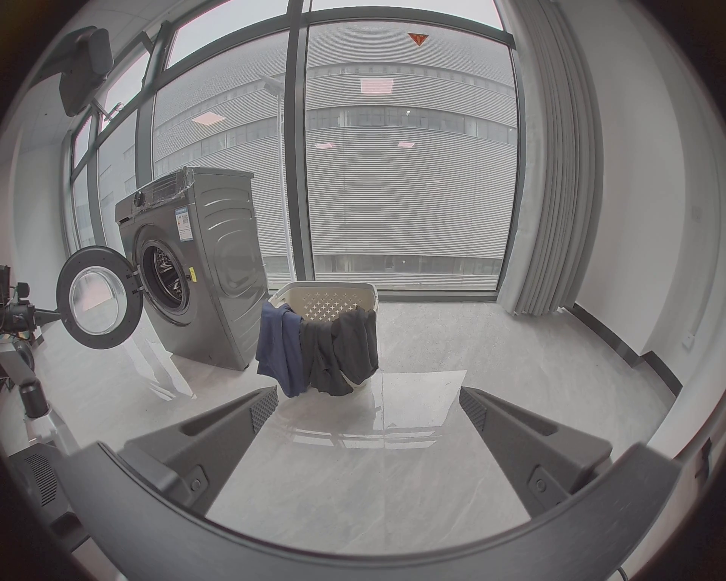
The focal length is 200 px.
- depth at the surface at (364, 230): 125.7 centimeters
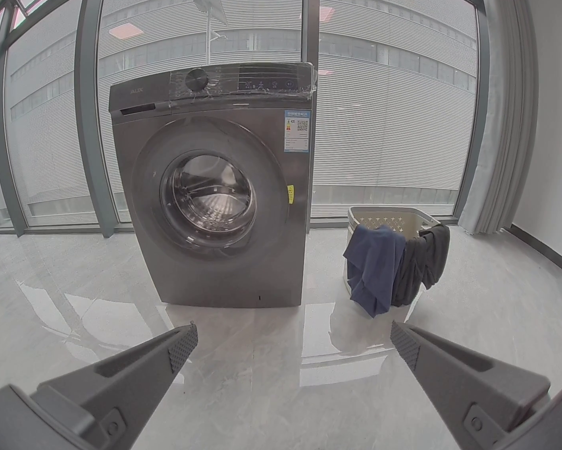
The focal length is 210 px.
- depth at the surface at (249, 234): 64.2 centimeters
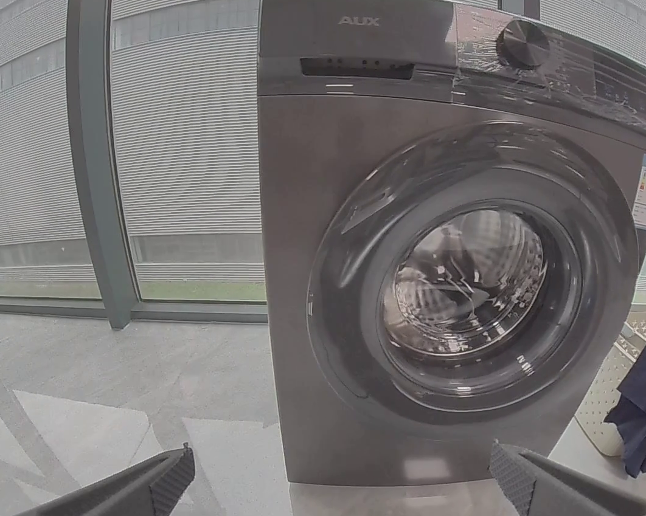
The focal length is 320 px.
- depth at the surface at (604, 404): 58.2 centimeters
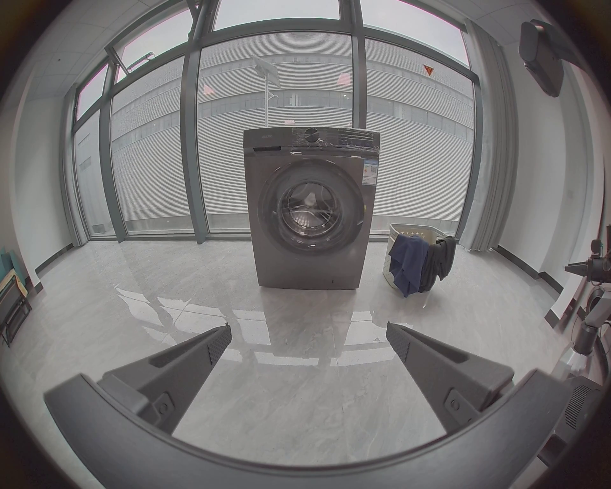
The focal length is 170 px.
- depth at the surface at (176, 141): 118.5 centimeters
